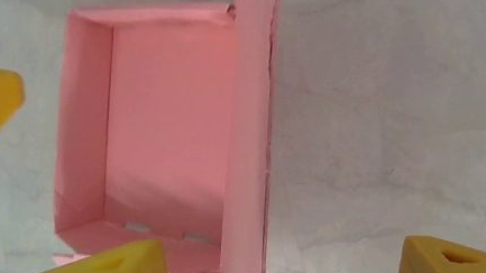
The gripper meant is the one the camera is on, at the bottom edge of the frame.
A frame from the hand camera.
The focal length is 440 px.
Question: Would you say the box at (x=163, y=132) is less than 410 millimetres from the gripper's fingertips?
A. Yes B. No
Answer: A

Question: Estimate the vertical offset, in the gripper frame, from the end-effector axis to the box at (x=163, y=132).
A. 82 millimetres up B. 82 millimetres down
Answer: B

